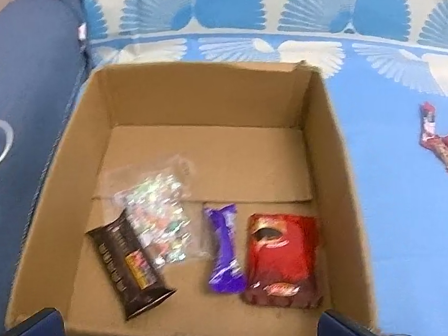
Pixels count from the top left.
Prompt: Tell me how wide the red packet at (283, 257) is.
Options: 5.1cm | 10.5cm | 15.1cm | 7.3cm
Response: 7.3cm

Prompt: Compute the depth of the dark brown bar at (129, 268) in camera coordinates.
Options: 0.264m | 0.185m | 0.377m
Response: 0.377m

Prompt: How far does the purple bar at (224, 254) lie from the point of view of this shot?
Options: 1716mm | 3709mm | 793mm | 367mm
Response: 367mm

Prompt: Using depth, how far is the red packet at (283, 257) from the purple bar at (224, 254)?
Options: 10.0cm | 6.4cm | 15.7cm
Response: 6.4cm

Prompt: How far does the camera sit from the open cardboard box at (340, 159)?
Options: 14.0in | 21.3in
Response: 14.0in

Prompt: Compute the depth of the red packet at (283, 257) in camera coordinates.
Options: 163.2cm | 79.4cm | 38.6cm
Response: 38.6cm

